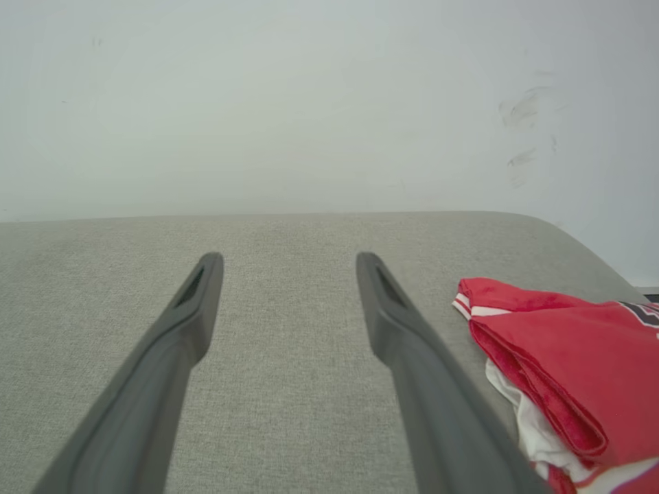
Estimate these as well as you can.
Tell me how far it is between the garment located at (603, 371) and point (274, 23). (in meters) 0.592
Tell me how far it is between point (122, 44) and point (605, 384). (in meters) 0.751
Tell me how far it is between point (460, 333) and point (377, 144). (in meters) 0.422
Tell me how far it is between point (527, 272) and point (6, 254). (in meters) 0.659
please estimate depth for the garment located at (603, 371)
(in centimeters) 24.6
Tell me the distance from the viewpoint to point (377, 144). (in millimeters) 635
